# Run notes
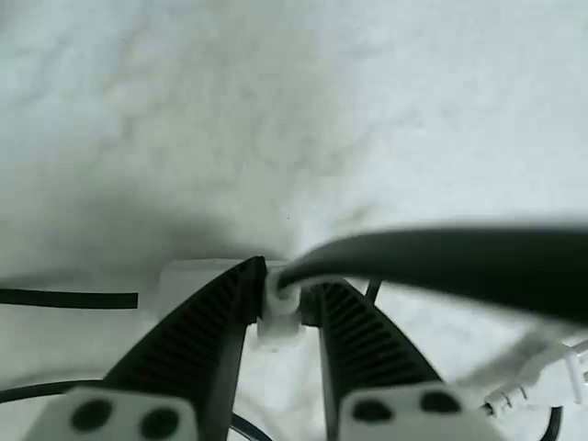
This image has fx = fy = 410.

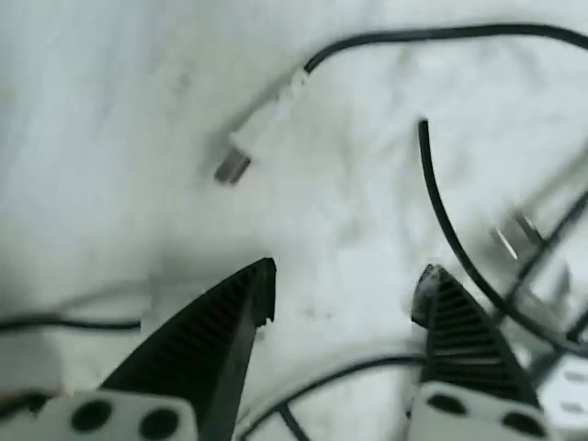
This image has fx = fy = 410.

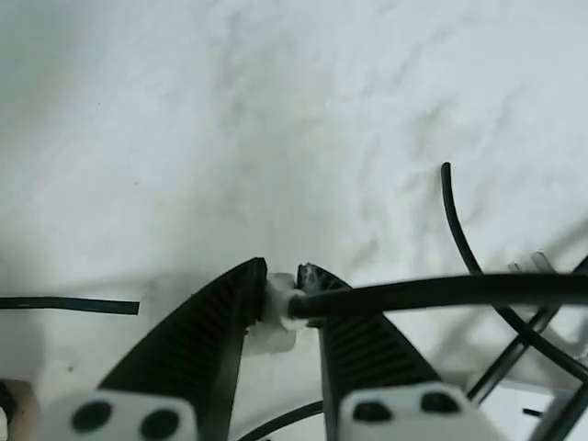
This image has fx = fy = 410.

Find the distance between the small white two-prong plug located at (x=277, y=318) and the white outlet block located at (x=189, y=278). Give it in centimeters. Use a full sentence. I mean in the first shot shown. The estimated distance from the white outlet block located at (x=189, y=278) to the small white two-prong plug located at (x=277, y=318) is 4.0 cm.
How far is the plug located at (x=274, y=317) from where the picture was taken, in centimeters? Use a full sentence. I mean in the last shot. The camera sees the plug located at (x=274, y=317) at a depth of 12.2 cm.
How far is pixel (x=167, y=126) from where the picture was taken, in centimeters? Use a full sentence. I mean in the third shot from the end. Pixel (x=167, y=126) is at a depth of 14.5 cm.
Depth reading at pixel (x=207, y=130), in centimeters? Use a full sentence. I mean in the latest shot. The picture puts pixel (x=207, y=130) at a depth of 19.8 cm.
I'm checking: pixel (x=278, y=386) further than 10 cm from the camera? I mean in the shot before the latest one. yes
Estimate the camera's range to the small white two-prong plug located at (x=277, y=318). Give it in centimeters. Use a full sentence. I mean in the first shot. The distance from the camera to the small white two-prong plug located at (x=277, y=318) is 11.7 cm.
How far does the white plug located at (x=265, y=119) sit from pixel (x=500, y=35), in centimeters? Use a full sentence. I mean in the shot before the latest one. The 3D distance between pixel (x=500, y=35) and the white plug located at (x=265, y=119) comes to 9.5 cm.
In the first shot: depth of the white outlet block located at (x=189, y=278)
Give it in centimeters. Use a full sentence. The distance from the camera to the white outlet block located at (x=189, y=278) is 14.0 cm.
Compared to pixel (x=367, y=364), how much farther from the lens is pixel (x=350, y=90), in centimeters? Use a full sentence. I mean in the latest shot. The camera's distance to pixel (x=350, y=90) is greater than its distance to pixel (x=367, y=364) by 10.6 cm.
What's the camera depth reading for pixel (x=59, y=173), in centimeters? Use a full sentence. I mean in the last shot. The picture puts pixel (x=59, y=173) at a depth of 20.0 cm.
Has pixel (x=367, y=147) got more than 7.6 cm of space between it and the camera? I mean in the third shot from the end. yes
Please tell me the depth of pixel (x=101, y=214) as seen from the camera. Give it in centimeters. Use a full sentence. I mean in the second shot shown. From the look of it, pixel (x=101, y=214) is 17.9 cm from the camera.
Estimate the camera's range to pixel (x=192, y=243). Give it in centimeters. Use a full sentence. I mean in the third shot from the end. The picture puts pixel (x=192, y=243) at a depth of 14.8 cm.
